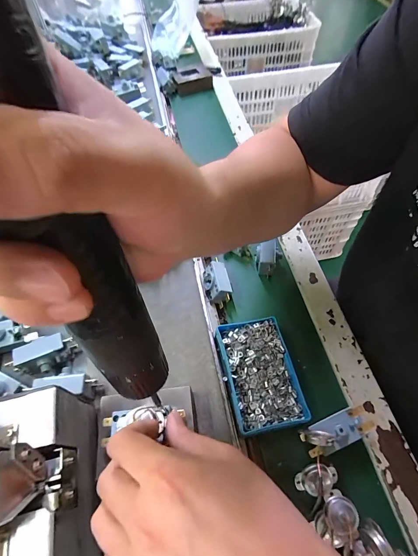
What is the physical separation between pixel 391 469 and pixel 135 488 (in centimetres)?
24.1

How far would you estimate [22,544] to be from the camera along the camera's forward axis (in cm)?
15.5

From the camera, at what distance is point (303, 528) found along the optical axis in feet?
0.450

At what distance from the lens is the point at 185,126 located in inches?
24.76

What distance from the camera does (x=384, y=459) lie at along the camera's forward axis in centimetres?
25.8

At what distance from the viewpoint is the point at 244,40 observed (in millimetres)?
1221

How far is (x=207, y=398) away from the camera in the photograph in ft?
0.900

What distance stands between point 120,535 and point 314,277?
1.087ft

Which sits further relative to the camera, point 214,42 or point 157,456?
point 214,42

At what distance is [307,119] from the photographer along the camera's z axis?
276 mm

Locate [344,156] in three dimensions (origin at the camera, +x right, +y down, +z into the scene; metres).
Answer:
(0.122, -0.107, 0.277)

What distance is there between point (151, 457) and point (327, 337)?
24.9 centimetres

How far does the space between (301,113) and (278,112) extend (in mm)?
907

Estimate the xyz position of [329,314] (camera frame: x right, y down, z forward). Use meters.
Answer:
(0.146, 0.047, 0.353)

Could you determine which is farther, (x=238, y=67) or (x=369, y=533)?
(x=238, y=67)

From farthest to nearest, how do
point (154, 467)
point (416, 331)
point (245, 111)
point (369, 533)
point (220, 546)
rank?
point (245, 111)
point (416, 331)
point (369, 533)
point (154, 467)
point (220, 546)

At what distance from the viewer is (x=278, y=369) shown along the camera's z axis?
303 millimetres

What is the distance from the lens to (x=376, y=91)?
0.238 metres

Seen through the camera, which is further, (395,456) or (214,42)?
(214,42)

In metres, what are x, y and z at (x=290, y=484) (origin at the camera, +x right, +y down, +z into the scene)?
(0.073, 0.186, 0.245)

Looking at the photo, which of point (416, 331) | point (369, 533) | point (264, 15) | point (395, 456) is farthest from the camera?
point (264, 15)

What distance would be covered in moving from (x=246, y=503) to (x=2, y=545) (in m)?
0.142

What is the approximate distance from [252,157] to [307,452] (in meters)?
0.264
